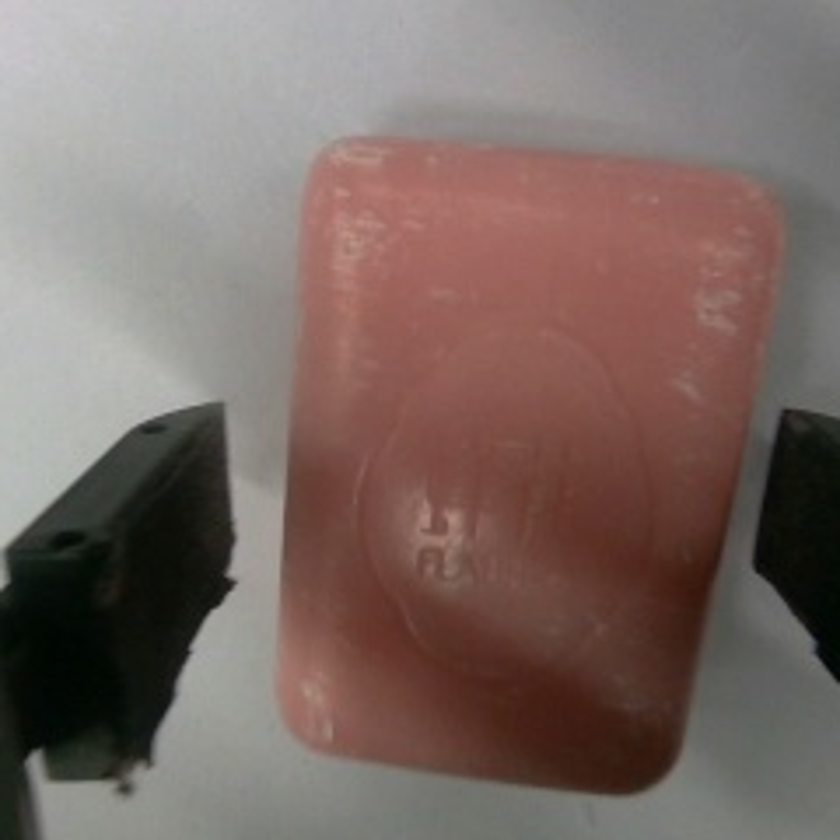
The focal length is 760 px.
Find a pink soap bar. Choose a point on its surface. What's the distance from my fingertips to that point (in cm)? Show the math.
Where the fingertips would meet: at (478, 463), depth ~ 11.2 cm
Pink soap bar: at (519, 456), depth ~ 8.5 cm
Ahead = object depth - fingertip depth = 8.5 - 11.2 = -2.7 cm
Right of the fingertips ~ 0.2 cm
Down from the fingertips ~ -0.2 cm
Straight-line distance = sqrt(ahead**2 + right**2 + down**2) = sqrt((-2.7)**2 + 0.2**2 + (-0.2)**2) = 2.7 cm
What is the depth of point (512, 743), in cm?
9.4
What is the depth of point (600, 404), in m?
0.083
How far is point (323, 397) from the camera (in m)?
0.087
